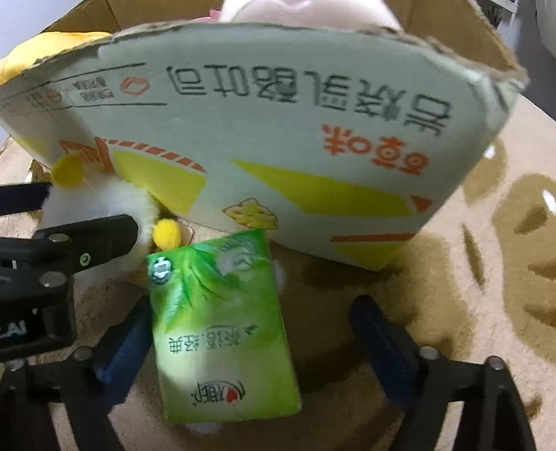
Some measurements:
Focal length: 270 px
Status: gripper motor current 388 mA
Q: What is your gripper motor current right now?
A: My gripper motor current is 388 mA.
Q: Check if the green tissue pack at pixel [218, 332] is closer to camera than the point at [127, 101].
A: Nope.
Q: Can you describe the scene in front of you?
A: A small green packet is between the black fingers of my gripper, resting on a brown and tan patterned fabric. Behind it is an open cardboard box printed with Chinese characters and yellow shapes, with a few items inside. A whitish, fluffy-looking thing with yellow parts sits to the left, beside the box.
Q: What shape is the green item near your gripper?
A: Roughly rectangular.
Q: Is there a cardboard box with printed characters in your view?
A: Yes, there is.
